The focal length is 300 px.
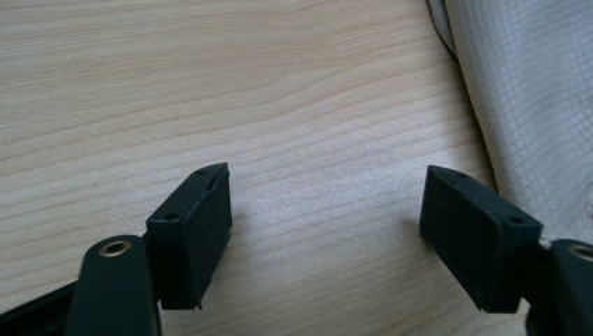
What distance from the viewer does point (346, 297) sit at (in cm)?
9.5

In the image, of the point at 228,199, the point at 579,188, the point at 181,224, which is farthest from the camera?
the point at 579,188

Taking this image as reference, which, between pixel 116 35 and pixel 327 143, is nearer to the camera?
pixel 327 143

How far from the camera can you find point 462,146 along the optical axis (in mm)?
123

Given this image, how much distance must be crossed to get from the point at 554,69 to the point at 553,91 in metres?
0.01

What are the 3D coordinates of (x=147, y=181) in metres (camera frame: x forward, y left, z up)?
(0.115, 0.057, -0.005)

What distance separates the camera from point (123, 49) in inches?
5.99

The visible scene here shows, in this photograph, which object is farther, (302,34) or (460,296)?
(302,34)

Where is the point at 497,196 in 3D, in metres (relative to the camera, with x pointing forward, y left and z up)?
(0.074, -0.049, -0.007)

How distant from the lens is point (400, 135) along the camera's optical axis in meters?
0.12

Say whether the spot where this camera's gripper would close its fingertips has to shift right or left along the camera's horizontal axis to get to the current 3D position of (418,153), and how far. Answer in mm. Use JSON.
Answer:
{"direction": "right", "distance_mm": 39}

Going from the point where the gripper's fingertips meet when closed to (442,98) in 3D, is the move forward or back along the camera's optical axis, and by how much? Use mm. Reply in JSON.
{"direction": "forward", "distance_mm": 22}

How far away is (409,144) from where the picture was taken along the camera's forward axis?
123mm

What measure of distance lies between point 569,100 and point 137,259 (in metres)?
0.18

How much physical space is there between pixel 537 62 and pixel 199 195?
0.17m

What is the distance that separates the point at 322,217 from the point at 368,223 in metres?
0.02

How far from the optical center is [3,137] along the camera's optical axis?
0.12 metres

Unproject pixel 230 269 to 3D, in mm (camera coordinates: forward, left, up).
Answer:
(99, 22, -33)

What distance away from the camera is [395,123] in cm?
12.8

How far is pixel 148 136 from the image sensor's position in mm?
126

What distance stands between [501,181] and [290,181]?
0.263 feet

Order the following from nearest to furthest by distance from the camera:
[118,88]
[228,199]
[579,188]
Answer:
[228,199] → [579,188] → [118,88]

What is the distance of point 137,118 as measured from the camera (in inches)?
5.14

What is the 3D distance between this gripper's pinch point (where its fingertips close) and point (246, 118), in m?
0.05

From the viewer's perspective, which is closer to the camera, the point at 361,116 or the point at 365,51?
the point at 361,116

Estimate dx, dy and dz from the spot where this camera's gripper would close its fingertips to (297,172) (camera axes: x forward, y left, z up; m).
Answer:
(0.003, 0.009, 0.006)

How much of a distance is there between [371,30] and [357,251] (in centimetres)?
11.7
